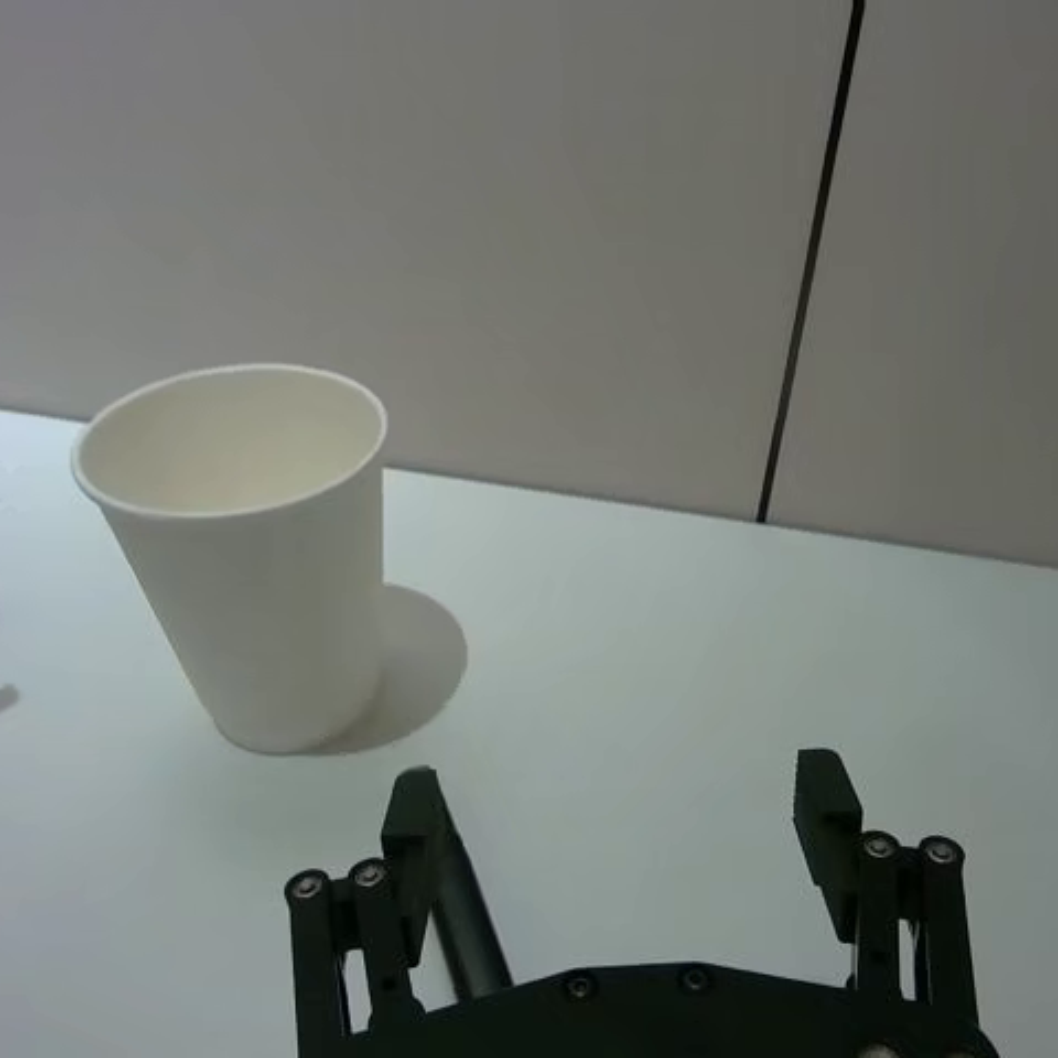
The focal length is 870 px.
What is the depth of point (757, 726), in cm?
32.8
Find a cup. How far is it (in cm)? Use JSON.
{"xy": [239, 552], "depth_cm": 24.1}
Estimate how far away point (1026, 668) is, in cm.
34.9
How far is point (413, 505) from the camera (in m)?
0.43
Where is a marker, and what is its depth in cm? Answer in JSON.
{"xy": [461, 926], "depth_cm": 25.0}
